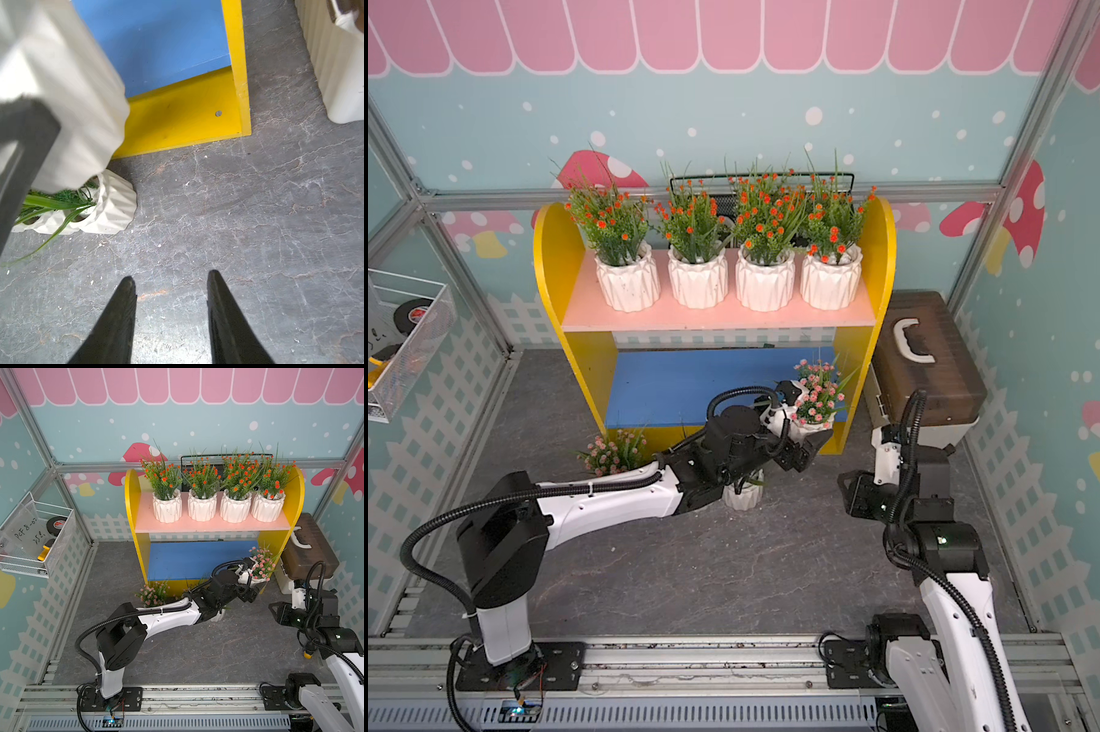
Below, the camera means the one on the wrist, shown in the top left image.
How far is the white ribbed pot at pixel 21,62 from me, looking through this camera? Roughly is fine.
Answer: 0.08 metres
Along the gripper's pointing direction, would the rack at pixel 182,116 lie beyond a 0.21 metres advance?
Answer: yes
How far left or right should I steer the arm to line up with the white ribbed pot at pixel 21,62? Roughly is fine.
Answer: 0.05 metres to the left
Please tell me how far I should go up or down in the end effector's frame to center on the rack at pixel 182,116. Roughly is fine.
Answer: 0.02 metres up
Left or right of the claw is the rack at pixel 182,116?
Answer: right
